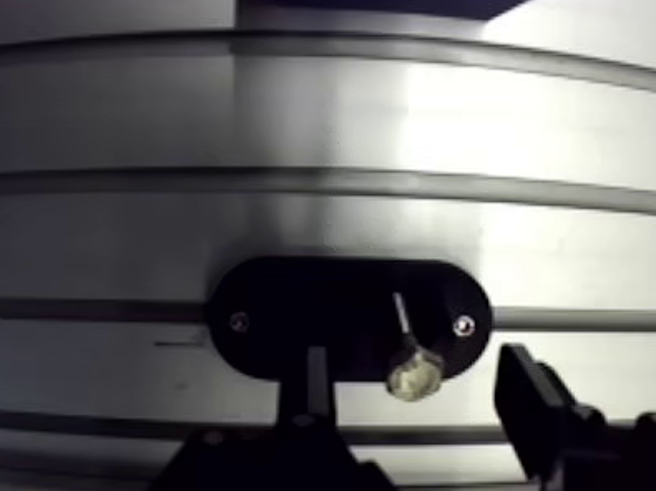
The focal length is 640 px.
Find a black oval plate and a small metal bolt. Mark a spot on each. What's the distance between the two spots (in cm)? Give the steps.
Black oval plate: pixel (344, 319), depth ≈ 22.7 cm
Small metal bolt: pixel (411, 359), depth ≈ 18.9 cm
Offset across the image ≈ 2.1 cm
Depth offset = 22.7 − 18.9 = 3.8 cm
Total distance = √(offset across the image² + depth offset²) = √(2.1² + 3.8²) = 4.3 cm
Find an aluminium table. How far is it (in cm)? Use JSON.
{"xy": [103, 223], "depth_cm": 22.7}
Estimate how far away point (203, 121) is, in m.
0.218
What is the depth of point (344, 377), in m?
0.232
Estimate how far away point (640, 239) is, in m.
0.231
